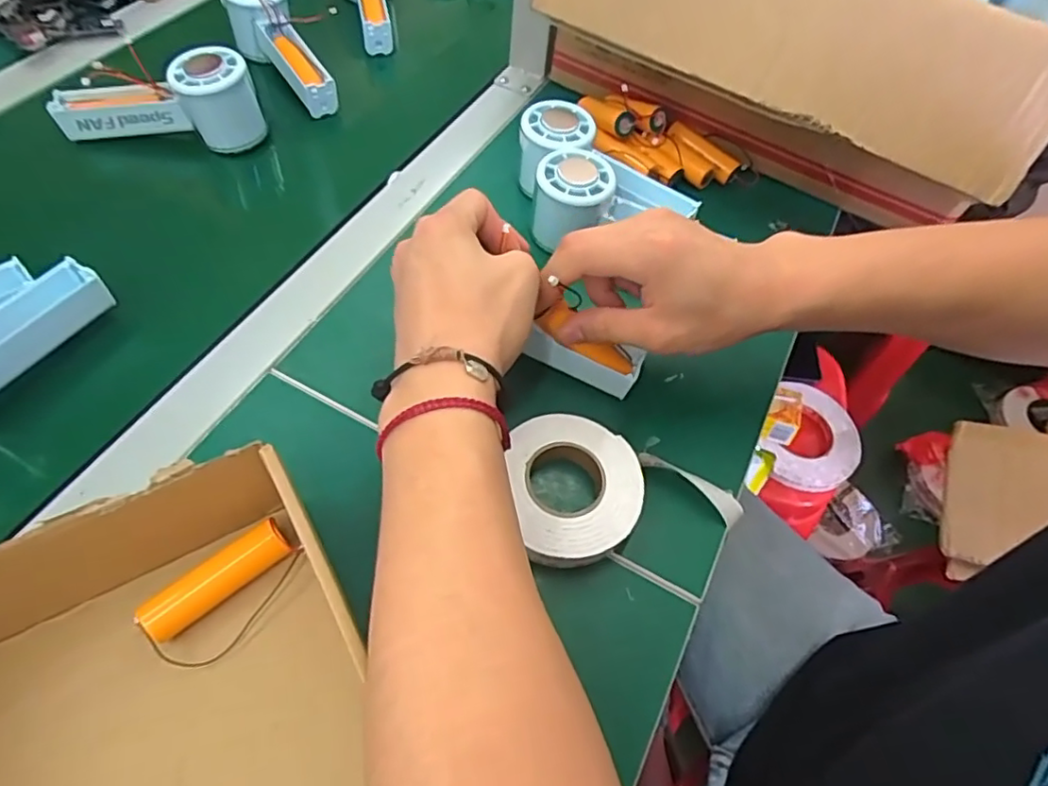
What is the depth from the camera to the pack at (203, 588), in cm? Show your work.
Edges: (143, 631), (281, 533)
True size across the view ≈ 8.6 cm
Size in pixels = √((281 - 143)² + (631 - 533)²) = 169 px
Focal length ≈ 600 px
Depth = focal length × true size / size in pixels = 600 × 8.6 / 169 = 30.5 cm
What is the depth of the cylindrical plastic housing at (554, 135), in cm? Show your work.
Edges: (533, 104), (533, 196)
True size across the view ≈ 7.4 cm
Size in pixels = 196 - 104 = 92 px
Depth = focal length × true size / size in pixels = 600 × 7.4 / 92 = 48.3 cm
